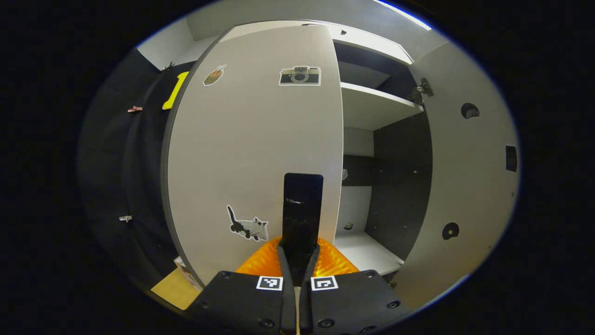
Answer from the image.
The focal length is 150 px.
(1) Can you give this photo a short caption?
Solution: A gripper with orange fingers reaches toward a light-coloured panel decorated with stickers.
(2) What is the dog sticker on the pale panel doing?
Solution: It's a cat sticker, not a dog.
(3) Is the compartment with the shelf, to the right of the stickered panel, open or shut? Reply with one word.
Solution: Open
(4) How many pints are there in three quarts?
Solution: There are six pints in three quarts.
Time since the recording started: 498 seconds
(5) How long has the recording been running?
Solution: 498 seconds
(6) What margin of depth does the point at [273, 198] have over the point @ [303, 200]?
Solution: 3.4 centimetres
